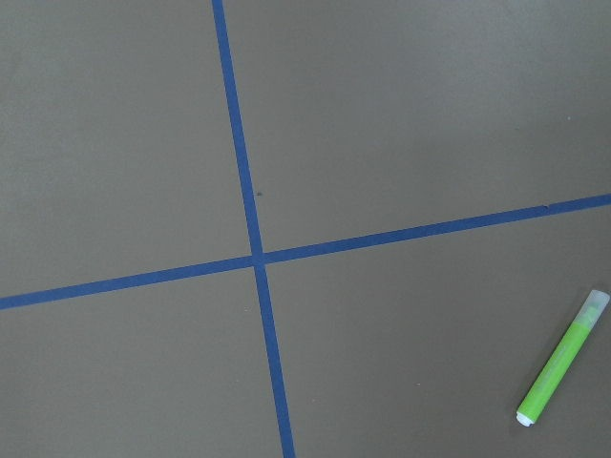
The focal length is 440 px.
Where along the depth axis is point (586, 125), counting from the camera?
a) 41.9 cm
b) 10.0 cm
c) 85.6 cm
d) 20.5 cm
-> a
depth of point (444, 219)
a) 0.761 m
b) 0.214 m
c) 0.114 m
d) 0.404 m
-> d
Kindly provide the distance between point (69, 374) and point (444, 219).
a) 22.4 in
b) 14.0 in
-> b
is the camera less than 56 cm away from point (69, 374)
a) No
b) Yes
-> b
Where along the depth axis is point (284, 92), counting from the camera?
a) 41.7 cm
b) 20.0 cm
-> a
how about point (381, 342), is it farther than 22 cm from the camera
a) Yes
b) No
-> a
